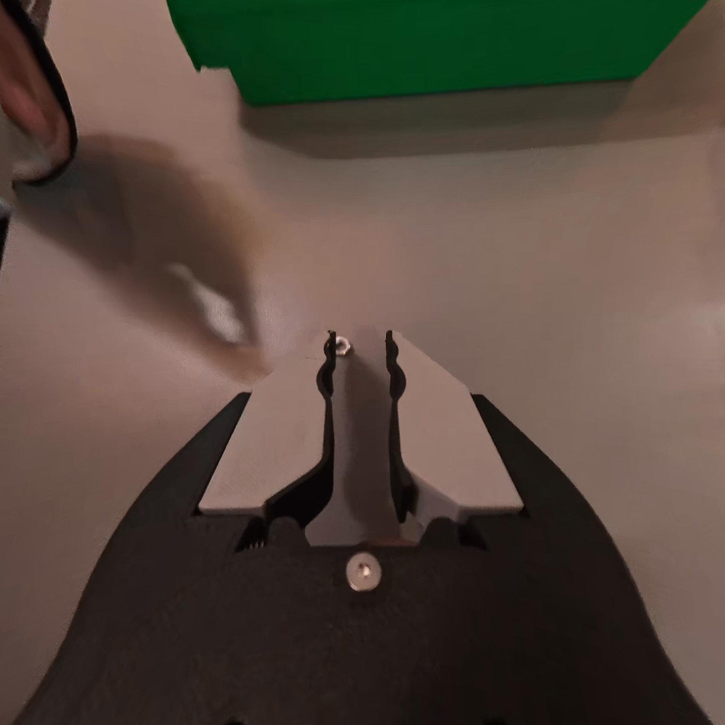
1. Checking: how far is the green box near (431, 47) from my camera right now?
About 17.5 cm
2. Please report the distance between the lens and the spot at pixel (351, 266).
About 18.2 cm
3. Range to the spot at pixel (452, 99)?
About 20.5 cm
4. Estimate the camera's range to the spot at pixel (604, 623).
About 4.7 cm
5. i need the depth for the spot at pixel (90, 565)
About 15.1 cm
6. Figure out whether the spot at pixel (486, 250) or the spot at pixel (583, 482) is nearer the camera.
The spot at pixel (583, 482)
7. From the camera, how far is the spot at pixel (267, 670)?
About 4.0 cm
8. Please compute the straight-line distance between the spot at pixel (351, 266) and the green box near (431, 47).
About 13.2 cm
